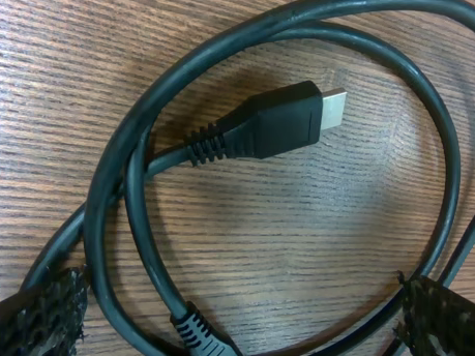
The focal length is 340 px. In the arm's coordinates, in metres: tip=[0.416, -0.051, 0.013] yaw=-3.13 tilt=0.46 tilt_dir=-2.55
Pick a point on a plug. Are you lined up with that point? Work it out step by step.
Plug: at (275, 123)
Going straight down, the gripper lands at: (219, 252)
Offset right in the picture ≈ 0.012 m
Offset up in the picture ≈ 0.046 m
Picture right, in the arm's axes = (cos(yaw), sin(yaw)) = (cos(-3.13), sin(-3.13)) = (-1.000, -0.012)
Picture up, in the arm's axes = (-sin(yaw), cos(yaw)) = (0.012, -1.000)
Move = offset right · picture right + offset up · picture up = 0.012 · (-1.000, -0.012) + 0.046 · (0.012, -1.000) = (-0.011, -0.046) m
New position = tip + move = (0.416, -0.051) + (-0.011, -0.046) = (0.405, -0.097) m
Distance to move = √((-0.011)² + (-0.046)²) = 0.047 m
Lined up (within 0.02 m)? 0.047 ≥ 0.02, so no
